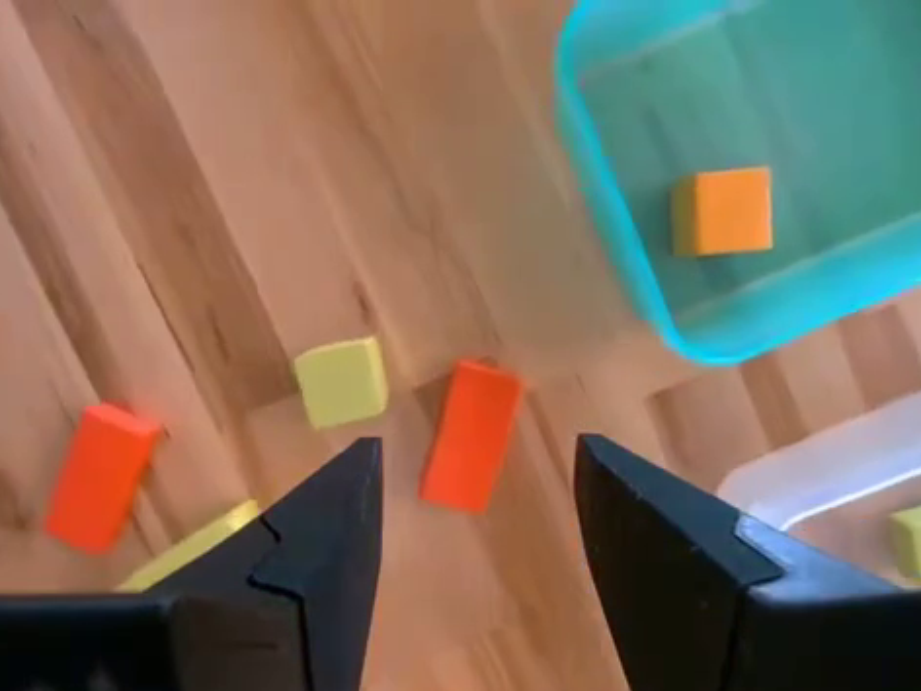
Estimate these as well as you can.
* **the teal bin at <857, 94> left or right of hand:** right
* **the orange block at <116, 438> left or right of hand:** left
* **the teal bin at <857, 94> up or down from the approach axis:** up
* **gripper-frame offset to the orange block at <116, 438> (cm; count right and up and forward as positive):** (-15, -7, +15)
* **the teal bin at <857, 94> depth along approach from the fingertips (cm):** 18
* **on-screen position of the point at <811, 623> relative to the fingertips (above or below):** below
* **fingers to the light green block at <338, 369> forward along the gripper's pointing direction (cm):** 14
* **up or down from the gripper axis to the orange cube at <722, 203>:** up
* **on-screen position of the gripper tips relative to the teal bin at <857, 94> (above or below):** below
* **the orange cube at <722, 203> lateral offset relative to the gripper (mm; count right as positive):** +100
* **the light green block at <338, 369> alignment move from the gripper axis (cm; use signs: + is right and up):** (-5, -4)
